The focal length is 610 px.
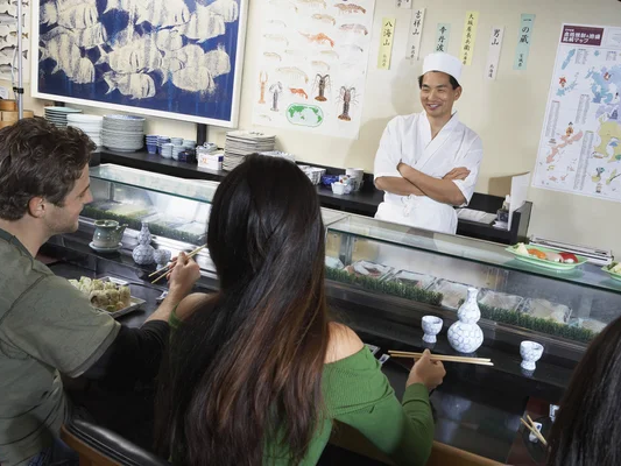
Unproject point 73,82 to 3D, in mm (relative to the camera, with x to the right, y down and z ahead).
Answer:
(-2027, -1294, 5209)

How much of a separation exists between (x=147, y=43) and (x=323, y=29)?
4.99ft

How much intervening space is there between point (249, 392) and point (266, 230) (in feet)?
0.98

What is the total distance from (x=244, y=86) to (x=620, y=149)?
2640mm

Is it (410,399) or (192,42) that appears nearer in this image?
(410,399)

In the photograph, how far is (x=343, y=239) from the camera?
206cm

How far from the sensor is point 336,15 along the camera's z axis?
4.19 meters

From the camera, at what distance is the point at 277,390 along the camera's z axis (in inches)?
43.8

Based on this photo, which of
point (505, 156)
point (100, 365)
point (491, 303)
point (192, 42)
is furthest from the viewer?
point (192, 42)

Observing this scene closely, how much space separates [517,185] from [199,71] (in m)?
2.56

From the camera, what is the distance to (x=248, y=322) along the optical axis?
1.12 m

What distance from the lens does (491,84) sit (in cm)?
382

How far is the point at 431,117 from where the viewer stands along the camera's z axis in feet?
10.9

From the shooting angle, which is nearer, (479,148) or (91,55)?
(479,148)

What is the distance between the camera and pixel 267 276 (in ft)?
3.68

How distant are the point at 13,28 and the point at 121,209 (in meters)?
3.78

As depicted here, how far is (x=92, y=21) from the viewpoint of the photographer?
5043 mm

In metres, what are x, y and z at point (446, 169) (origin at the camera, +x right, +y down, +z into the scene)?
(0.75, -0.35, 3.33)

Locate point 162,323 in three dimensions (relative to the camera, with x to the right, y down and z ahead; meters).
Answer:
(-0.40, 0.25, 1.65)

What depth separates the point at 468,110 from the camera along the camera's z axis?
3.91 m

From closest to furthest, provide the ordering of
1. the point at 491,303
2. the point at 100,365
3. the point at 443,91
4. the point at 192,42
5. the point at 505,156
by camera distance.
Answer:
1. the point at 100,365
2. the point at 491,303
3. the point at 443,91
4. the point at 505,156
5. the point at 192,42

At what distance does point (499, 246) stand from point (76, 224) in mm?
1352

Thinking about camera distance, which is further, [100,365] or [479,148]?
[479,148]
